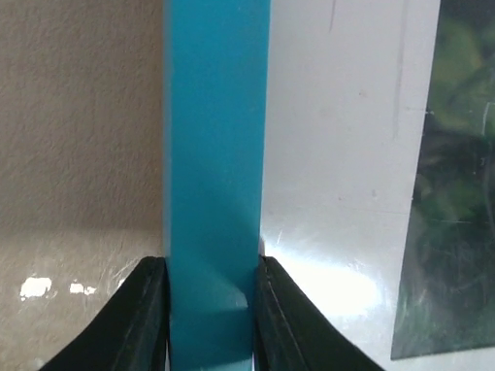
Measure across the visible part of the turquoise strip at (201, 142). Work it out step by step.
Actual span ≈ 2.0 cm
Edges: (165, 142), (263, 142)
Span in the image = 263 − 165 = 98 px
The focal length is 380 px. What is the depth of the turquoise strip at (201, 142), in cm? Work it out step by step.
Distance = focal length × actual span / span in the image = 380 × 2.0 / 98 = 7.8 cm
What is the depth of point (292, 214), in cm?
11.9
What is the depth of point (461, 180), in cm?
12.6
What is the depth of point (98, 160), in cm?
10.8
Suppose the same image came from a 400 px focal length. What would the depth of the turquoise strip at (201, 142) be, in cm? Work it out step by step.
Distance = focal length × actual span / span in the image = 400 × 2.0 / 98 = 8.2 cm
